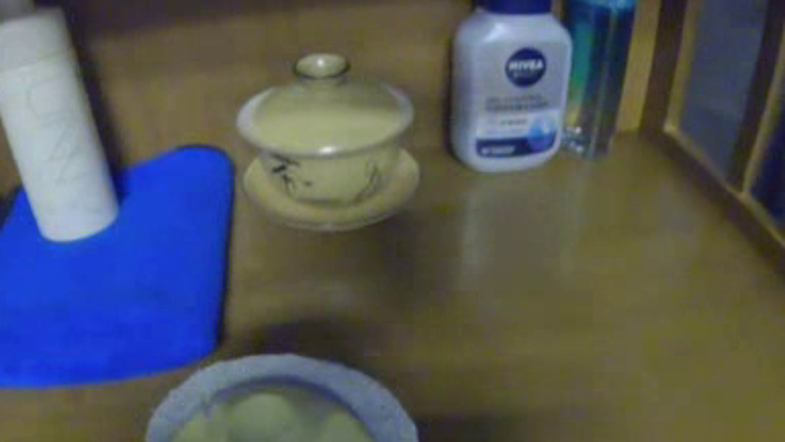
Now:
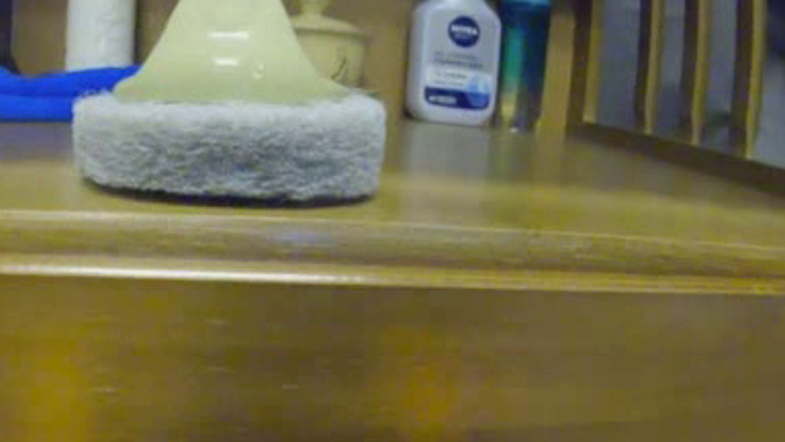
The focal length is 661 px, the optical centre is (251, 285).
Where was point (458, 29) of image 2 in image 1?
[519, 65]
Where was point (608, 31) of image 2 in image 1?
[705, 25]
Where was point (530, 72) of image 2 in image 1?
[603, 83]
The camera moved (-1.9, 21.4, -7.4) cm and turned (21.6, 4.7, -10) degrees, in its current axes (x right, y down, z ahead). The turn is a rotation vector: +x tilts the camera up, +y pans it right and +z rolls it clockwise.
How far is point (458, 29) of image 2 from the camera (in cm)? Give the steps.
Match in image 1: (519, 65)
Lens distortion: too large to triangulate
Depth ≈ 40.0 cm
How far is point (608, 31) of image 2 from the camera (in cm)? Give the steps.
Match in image 1: (705, 25)
Lens distortion: too large to triangulate
Depth ≈ 39.7 cm
